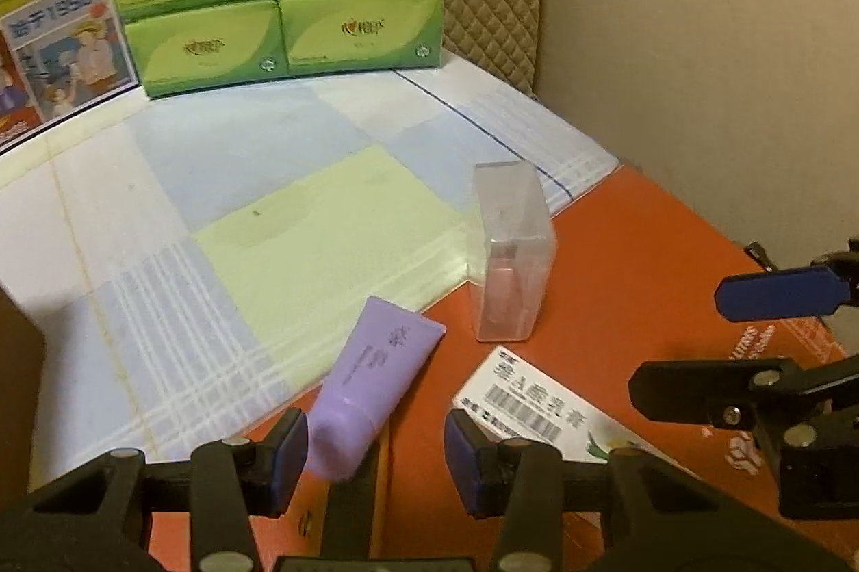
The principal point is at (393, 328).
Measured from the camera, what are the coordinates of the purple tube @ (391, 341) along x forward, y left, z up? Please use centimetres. (24.6, -0.7, -2.3)
